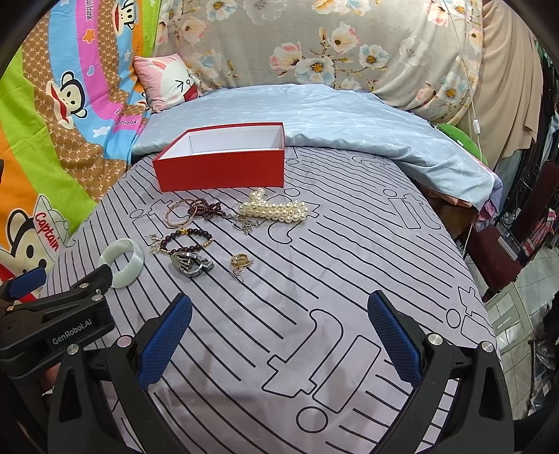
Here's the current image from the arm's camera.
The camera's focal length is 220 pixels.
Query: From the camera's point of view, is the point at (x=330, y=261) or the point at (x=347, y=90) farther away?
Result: The point at (x=347, y=90), it's more distant.
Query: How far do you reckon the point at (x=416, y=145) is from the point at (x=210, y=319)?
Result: The distance is about 66.6 cm.
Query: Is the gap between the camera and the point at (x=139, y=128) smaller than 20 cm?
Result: No
